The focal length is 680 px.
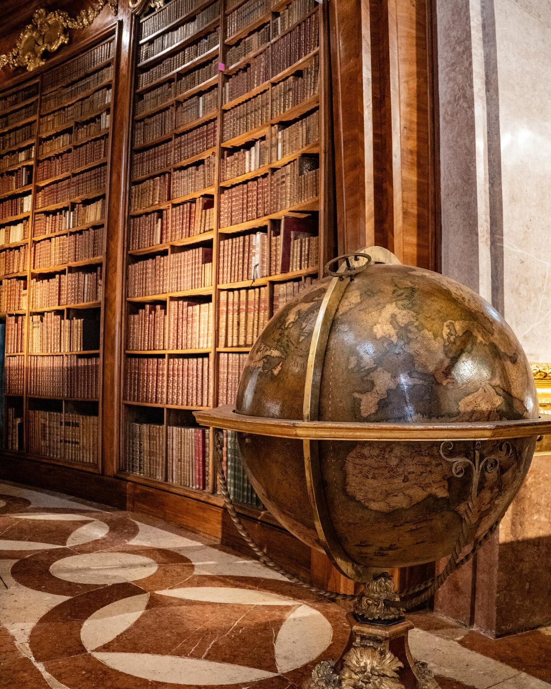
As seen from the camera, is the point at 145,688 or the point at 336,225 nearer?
the point at 145,688

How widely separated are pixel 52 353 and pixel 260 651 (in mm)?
4234

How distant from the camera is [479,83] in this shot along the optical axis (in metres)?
3.01

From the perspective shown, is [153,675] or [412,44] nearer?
[153,675]

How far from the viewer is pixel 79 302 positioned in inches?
232

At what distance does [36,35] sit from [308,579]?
5.59 m

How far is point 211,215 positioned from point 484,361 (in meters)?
3.36

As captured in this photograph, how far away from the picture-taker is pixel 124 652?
8.32ft

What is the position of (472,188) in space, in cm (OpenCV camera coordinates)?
(87, -68, 299)

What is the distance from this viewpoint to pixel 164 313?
514 centimetres

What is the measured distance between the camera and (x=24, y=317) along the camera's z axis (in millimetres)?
6621

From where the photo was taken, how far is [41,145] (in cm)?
650

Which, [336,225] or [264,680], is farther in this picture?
[336,225]

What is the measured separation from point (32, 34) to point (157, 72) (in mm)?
1929

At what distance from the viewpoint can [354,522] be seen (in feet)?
5.22

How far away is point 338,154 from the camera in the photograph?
3377 millimetres

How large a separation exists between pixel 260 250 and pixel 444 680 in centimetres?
264

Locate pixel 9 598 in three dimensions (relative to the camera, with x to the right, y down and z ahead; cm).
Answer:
(-122, 117, 312)

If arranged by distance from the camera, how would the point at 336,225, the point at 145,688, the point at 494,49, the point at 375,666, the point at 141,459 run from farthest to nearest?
the point at 141,459 → the point at 336,225 → the point at 494,49 → the point at 145,688 → the point at 375,666

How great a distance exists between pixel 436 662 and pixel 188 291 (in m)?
3.05

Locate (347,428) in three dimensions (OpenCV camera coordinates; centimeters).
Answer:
(16, 18, 147)

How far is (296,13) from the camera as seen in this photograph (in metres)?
3.98

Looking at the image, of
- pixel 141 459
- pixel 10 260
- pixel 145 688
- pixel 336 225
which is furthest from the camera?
pixel 10 260
